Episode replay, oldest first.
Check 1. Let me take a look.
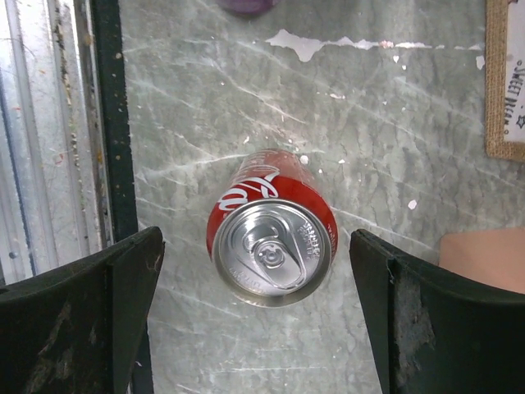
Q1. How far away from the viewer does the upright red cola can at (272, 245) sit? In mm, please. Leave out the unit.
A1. 135

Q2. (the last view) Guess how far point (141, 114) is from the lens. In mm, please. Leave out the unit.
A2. 240

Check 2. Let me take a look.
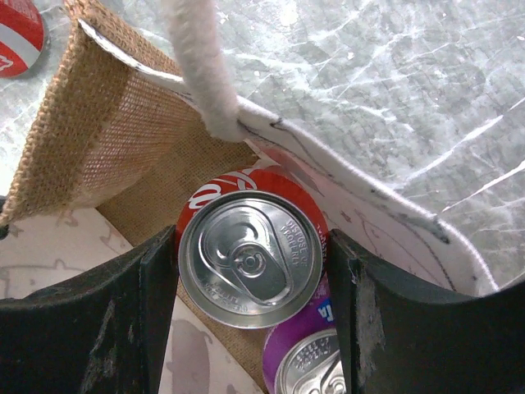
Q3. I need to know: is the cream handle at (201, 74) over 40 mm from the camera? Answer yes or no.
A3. yes

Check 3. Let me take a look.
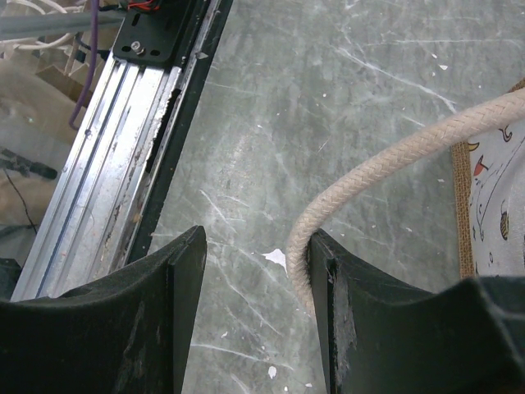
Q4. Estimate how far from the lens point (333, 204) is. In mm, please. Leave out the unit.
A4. 124

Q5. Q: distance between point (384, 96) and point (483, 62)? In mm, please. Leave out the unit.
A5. 84

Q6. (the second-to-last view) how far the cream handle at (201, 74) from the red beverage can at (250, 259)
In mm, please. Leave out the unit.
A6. 69

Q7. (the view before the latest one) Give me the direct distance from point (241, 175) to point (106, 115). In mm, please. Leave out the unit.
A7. 53

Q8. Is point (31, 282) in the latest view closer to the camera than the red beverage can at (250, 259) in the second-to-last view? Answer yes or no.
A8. no

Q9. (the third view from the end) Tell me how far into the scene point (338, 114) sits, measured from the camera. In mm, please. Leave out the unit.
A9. 238

